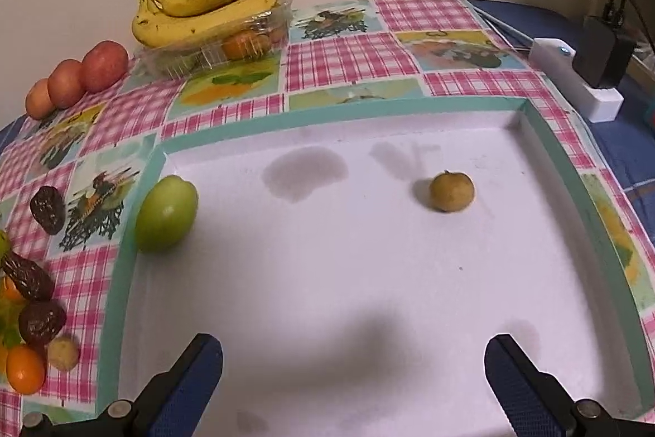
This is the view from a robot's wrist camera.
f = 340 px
Question: If the camera pans right, does the white tray at (x=548, y=138) leave the frame later or earlier than whatever is at the centre right now?
Answer: later

Question: Suppose the image is mirrored so that its top and bottom trade places. Is the black adapter then on the left or right side?
Answer: right

Question: Which half, top or bottom, does the black adapter occupy after the frame is given a three-quarter turn anticlockwise?
Answer: bottom

Question: For the part of the white tray at (x=548, y=138) to be kept by the crop, which half of the frame should be trimmed off, right or left?
Answer: left

Question: From the camera's viewpoint, would 'go left of the small brown fruit at (x=452, y=192)' be a good hint for finding the green fruit at (x=167, y=211)?
Answer: yes

Question: As the camera sees it, on which side, right or left, is the green fruit at (x=167, y=211) free to be touched without a sideways swipe also catching the small brown fruit at (x=452, y=192)?
Answer: left

